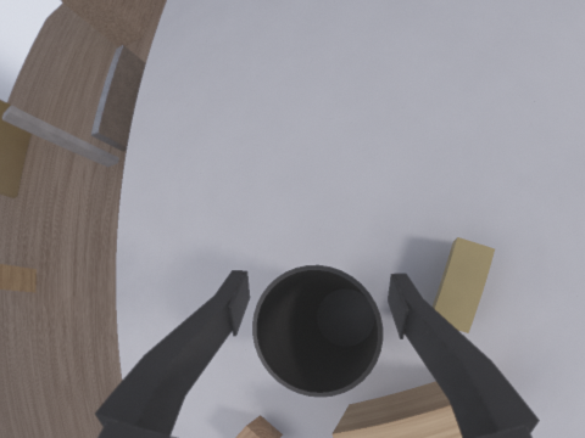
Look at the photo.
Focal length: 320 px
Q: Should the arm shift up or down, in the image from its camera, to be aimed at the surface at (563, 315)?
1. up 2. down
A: 2. down
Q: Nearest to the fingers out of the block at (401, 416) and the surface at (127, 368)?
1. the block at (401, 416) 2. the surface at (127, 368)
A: 1. the block at (401, 416)
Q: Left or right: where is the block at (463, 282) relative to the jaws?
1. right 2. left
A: 1. right
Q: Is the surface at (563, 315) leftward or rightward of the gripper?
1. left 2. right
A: 2. right
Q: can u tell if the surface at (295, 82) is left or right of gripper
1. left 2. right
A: 1. left
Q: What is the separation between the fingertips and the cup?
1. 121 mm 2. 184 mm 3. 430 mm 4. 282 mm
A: 1. 121 mm
